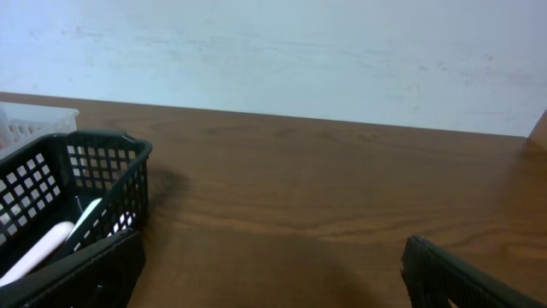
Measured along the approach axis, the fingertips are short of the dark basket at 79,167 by 21.7 cm.
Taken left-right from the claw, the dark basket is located 23.0 cm left.
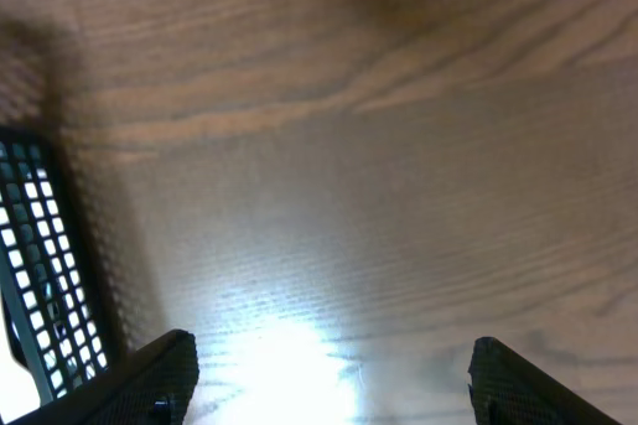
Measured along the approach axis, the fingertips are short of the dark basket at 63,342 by 11.6 cm.
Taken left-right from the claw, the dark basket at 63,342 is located 16.3 cm left.
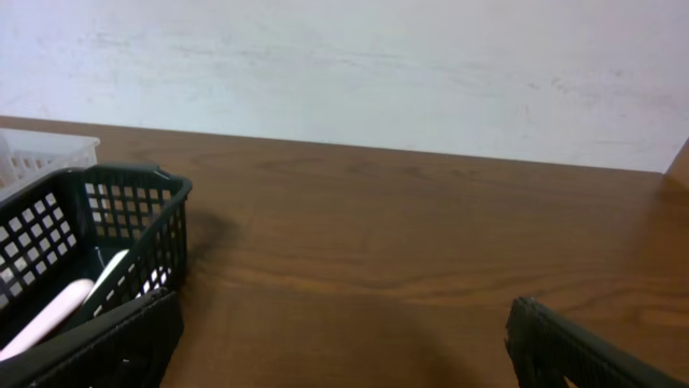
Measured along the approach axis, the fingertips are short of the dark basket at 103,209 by 21.8 cm.
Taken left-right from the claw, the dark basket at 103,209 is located 22.6 cm left.
